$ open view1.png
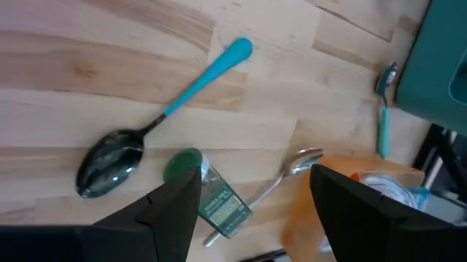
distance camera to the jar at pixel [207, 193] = 23 cm
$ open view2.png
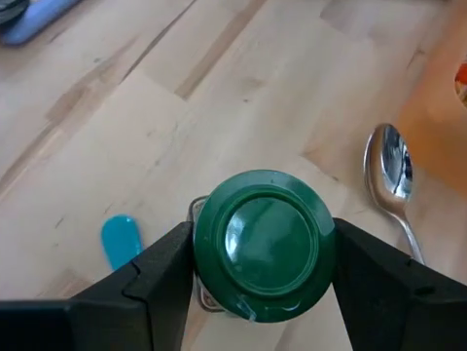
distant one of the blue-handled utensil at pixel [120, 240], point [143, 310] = the blue-handled utensil at pixel [120, 240]
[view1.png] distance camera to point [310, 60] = 29 cm
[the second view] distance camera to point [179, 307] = 9 cm
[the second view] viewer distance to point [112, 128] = 21 cm
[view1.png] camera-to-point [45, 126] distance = 18 cm
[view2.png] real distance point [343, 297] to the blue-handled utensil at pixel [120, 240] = 14 cm
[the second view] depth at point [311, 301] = 9 cm
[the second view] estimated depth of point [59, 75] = 21 cm
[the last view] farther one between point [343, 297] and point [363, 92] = point [363, 92]
